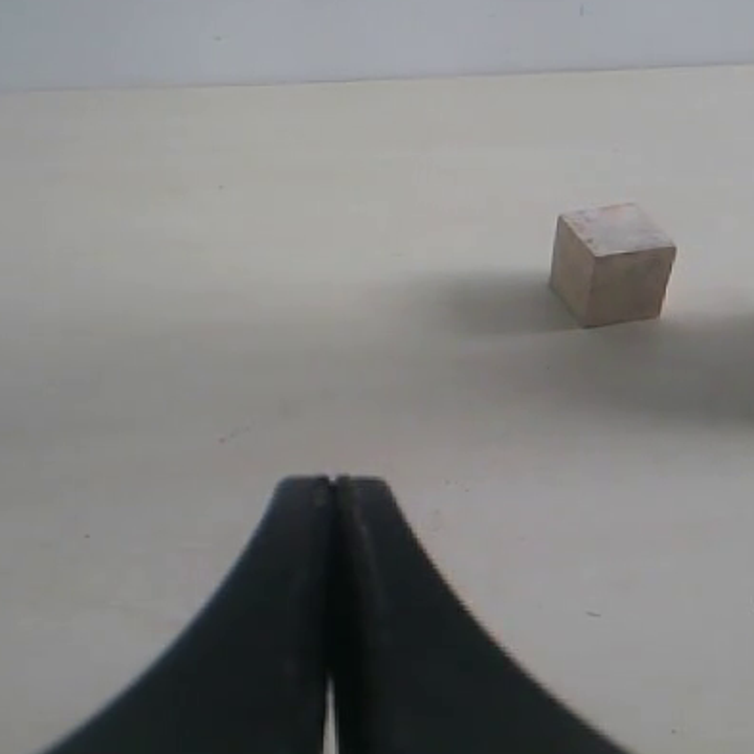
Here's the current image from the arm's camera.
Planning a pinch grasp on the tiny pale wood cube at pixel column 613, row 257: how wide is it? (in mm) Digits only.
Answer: 57
